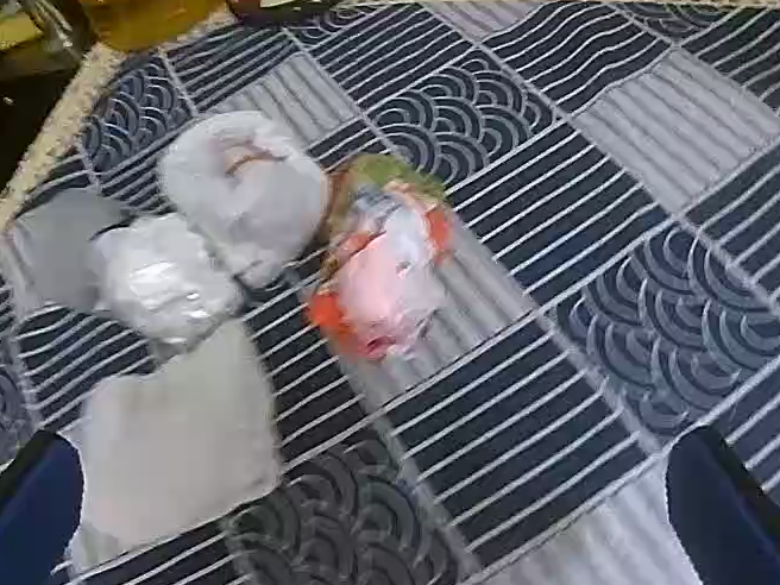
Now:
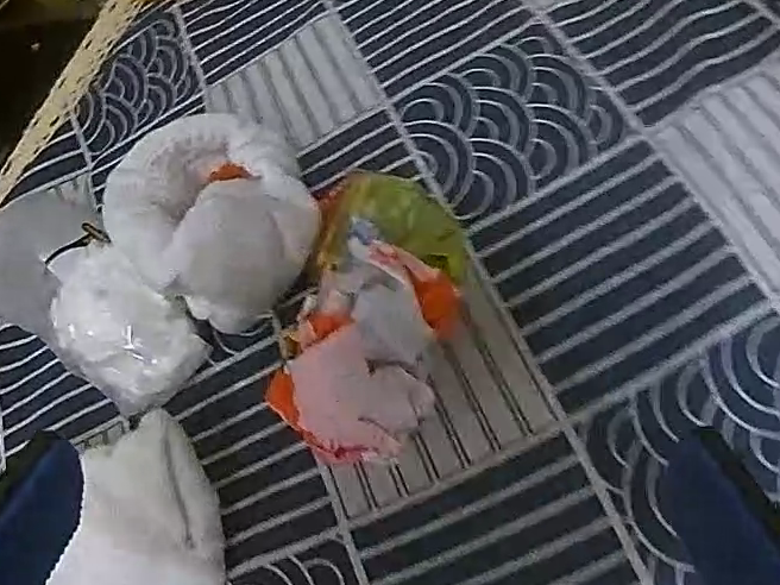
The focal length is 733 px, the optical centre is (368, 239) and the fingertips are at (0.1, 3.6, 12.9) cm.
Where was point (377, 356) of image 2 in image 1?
[405, 261]
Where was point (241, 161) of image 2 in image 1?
[267, 146]
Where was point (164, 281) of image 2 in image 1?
[212, 239]
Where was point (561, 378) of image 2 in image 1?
[529, 283]
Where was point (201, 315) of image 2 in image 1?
[235, 271]
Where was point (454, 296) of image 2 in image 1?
[447, 228]
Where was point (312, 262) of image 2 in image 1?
[324, 223]
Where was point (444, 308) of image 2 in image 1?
[443, 232]
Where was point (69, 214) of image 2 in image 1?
[105, 205]
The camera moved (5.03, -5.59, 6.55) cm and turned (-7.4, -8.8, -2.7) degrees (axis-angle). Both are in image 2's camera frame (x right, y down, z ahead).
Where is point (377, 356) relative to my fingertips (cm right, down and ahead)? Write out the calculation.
Match in image 1: (405, 261)
Lens distortion: small
Without the rotation = (405, 261) rotated by (7.4, 8.8, 2.7) degrees = (521, 170)
Parallax in y = 170 − 356 = -186 px
Pixels from centre = 170 − 239 = -69 px
Depth = (focal length × move down − pixels from centre × move ahead) / parallax = (733 × (-5.59) − (-69) × 6.55) / (-186) = (-4097.47 − (-451.95)) / (-186) = -3645.52 / (-186) = 19.6 cm
Right of the camera = (x − centre x) × depth / focal length = (377 − 368) × 19.6 / 733 = 0.2 cm
Down from the camera = (y − centre y) × depth / focal length = (356 − 239) × 19.6 / 733 = 3.1 cm
From the fingertips = (right, down, depth) − fingertips = (0.2, 3.1, 19.6) − (0.1, 3.6, 12.9) = (0.1, -0.5, 6.7) cm
Between the fingers? no
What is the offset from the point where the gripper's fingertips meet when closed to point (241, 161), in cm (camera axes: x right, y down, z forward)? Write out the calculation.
Match in image 1: (267, 146)
Lens distortion: small
Without the rotation = (267, 146) rotated by (7.4, 8.8, 2.7) degrees = (386, 47)
Parallax in x = 386 − 241 = 145 px
Pixels from centre = 386 − 368 = 18 px
Depth = (focal length × move right − pixels from centre × move ahead) / parallax = (733 × 5.03 − 18 × 6.55) / 145 = (3686.99 − 117.9) / 145 = 3569.09 / 145 = 24.6 cm
Right of the camera = (x − centre x) × depth / focal length = (241 − 368) × 24.6 / 733 = -4.3 cm
Down from the camera = (y − centre y) × depth / focal length = (161 − 239) × 24.6 / 733 = -2.6 cm
From the fingertips = (right, down, depth) − fingertips = (-4.3, -2.6, 24.6) − (0.1, 3.6, 12.9) = (-4.4, -6.2, 11.7) cm
Between the fingers? no
